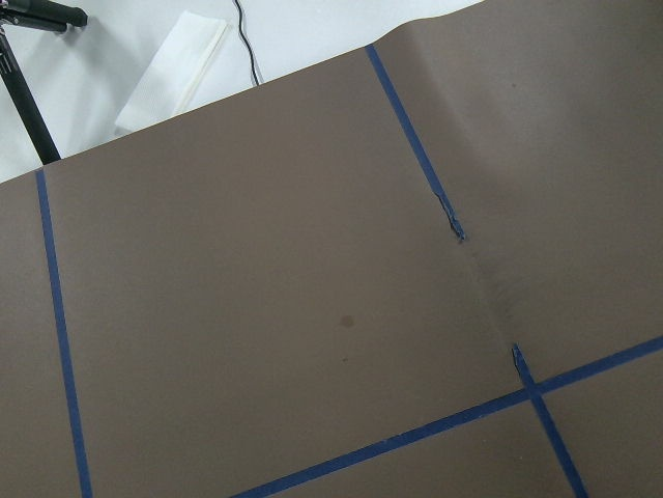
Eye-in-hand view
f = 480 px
Compare the depth of the surface at (120, 25) and the surface at (505, 441). Which is farther?

the surface at (120, 25)

Looking at this photo, what's the depth of the surface at (564, 210)?

approximately 46.0cm

Estimate depth: the surface at (620, 221).

approximately 45.0cm

What's the depth to the surface at (66, 132)?

approximately 68.2cm

Depth reading at the surface at (506, 275)?

approximately 44.8cm

How far apart are the surface at (66, 132) and the surface at (120, 25) in real space, point to point?

approximately 18.6cm

